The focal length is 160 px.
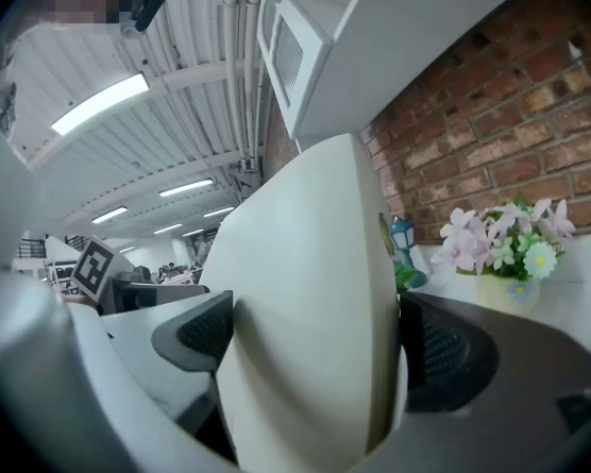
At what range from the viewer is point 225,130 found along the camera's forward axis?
2436 millimetres

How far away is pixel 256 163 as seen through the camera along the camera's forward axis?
10.944 feet

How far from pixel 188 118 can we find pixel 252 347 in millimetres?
2960

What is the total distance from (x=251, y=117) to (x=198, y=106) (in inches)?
33.91

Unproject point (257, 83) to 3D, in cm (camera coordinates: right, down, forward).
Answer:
(-45.5, -161.8, 127.8)

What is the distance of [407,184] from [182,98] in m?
2.618

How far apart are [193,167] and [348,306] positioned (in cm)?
407.2

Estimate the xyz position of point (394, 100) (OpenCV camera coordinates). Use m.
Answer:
(0.309, -0.428, 0.345)

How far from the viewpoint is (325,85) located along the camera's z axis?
0.813 feet

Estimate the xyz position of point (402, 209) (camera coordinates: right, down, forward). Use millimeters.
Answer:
(390, -91, 509)

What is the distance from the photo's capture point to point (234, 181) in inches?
158.94

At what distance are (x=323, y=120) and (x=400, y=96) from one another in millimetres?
268

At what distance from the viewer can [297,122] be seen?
0.371m

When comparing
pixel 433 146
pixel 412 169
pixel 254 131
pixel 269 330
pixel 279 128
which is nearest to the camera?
pixel 269 330

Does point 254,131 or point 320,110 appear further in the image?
point 254,131

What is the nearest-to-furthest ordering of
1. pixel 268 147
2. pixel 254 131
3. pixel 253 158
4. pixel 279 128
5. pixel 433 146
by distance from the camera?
1. pixel 433 146
2. pixel 279 128
3. pixel 254 131
4. pixel 268 147
5. pixel 253 158

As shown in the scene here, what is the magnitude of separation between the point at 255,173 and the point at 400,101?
4041mm

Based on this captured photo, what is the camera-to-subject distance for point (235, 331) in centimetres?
9.1

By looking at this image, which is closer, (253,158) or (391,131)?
(391,131)

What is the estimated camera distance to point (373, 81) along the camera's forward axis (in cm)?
23.9

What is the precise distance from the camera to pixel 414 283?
0.343m

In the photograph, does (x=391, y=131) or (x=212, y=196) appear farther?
(x=212, y=196)

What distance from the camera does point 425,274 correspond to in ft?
1.224
